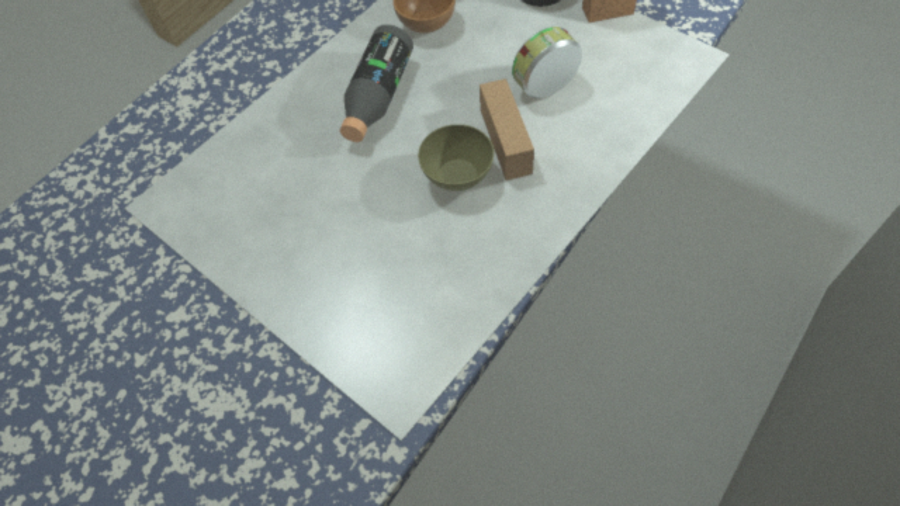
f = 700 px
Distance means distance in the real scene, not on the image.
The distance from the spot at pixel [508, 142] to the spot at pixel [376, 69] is 19.4 cm.
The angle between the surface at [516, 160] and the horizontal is 89°.
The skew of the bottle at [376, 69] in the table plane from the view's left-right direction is 74°.
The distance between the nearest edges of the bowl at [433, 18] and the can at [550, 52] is 13.1 cm.
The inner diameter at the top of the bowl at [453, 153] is 8.4 cm.
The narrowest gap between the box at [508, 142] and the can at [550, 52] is 1.5 cm.
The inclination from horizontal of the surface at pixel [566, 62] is 90°.
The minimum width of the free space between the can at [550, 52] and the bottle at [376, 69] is 13.8 cm.
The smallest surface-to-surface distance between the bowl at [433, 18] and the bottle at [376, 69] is 2.9 cm.
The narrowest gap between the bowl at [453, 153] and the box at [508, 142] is 0.8 cm.
